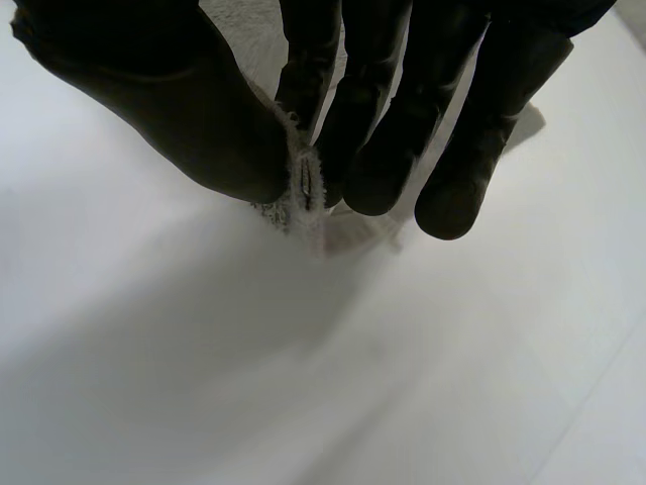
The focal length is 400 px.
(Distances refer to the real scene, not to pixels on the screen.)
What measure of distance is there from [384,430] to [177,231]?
16.9cm

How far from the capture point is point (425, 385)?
24.9 cm

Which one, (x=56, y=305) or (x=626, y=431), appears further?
(x=626, y=431)

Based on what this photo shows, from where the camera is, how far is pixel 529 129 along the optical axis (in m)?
0.370

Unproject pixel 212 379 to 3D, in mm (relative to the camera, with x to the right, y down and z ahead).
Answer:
(-58, 76, 216)

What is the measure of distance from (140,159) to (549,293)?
303mm

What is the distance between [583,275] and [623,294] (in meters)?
0.052

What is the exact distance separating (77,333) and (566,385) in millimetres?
323

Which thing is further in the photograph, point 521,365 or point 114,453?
point 521,365

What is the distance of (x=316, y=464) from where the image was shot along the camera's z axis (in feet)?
0.727

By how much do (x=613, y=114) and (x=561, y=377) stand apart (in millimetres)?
333

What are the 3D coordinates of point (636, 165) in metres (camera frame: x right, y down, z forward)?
(0.347, -0.081, 0.431)

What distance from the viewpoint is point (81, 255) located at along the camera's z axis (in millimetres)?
212

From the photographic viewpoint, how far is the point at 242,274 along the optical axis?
0.760 feet

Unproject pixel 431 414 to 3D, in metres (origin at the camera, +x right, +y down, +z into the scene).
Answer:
(0.070, 0.109, 0.247)

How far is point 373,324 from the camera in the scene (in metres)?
0.247

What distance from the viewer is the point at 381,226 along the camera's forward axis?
10.27 inches

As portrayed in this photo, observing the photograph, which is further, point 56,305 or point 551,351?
point 551,351

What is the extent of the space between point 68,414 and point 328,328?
14.1cm

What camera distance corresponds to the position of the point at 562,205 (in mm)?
350

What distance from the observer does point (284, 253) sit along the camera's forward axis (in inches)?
9.48
